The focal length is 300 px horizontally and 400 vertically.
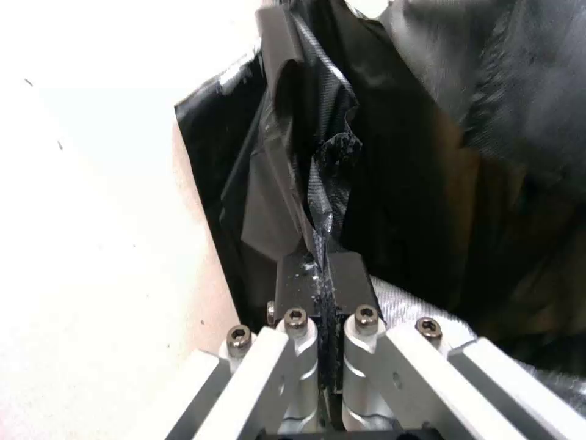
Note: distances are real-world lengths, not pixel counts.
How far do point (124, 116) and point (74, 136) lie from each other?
0.04 meters

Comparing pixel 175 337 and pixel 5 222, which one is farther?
pixel 175 337

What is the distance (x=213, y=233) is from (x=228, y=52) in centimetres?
13.2

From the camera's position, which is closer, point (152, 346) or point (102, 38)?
point (102, 38)

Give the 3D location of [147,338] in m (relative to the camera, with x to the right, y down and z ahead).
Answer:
(-0.153, 0.091, 0.311)

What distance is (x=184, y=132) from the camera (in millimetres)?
268

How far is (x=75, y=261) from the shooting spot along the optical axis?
0.883 feet

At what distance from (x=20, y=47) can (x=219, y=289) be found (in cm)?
22.9

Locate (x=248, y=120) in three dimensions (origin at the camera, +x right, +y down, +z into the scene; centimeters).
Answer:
(-4.2, -7.3, 28.4)

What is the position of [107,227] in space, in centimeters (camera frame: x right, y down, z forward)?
(-17.3, 0.3, 27.5)

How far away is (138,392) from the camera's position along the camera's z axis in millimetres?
319

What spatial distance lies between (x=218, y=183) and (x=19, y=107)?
0.536 feet

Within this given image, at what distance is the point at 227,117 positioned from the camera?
27.7 centimetres

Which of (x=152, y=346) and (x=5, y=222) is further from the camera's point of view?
(x=152, y=346)

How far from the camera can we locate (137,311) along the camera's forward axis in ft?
0.98

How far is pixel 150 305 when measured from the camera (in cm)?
30.4

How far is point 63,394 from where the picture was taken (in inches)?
10.84

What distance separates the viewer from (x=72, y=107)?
0.818ft

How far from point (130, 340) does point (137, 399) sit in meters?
0.06

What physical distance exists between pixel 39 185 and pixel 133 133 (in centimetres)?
8.2

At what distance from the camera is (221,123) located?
0.28 meters
